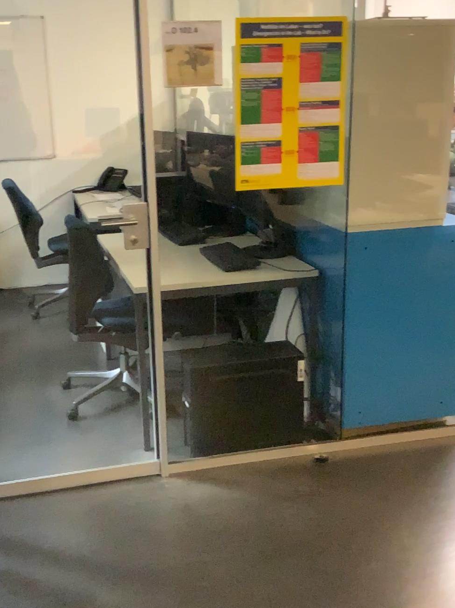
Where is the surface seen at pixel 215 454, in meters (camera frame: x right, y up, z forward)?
(-0.05, -0.62, 3.10)

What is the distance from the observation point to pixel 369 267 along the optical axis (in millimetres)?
3054

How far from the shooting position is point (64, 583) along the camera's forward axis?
7.64 feet

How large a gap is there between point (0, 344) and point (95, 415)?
1317 mm

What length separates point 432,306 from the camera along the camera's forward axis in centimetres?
318

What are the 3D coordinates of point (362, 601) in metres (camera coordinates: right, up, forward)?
(0.40, -0.88, 2.25)

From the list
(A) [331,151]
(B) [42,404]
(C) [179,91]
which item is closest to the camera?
(C) [179,91]

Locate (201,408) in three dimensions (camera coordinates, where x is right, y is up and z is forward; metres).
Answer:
(-0.11, -0.42, 3.03)

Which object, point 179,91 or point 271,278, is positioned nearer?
point 179,91

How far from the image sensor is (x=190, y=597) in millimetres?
2266

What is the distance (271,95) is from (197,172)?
0.38m

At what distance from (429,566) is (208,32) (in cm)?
191

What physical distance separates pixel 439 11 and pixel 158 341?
1.63 meters

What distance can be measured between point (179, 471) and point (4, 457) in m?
0.76

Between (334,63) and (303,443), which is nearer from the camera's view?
(334,63)

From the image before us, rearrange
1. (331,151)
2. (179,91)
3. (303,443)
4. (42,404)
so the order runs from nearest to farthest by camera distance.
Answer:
(179,91)
(331,151)
(303,443)
(42,404)

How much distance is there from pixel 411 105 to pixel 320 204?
0.52m

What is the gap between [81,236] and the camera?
341cm

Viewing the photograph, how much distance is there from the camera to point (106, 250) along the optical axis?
3.19m

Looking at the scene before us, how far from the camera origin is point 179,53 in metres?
2.58

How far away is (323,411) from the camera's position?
3.23 meters

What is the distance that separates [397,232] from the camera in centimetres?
303
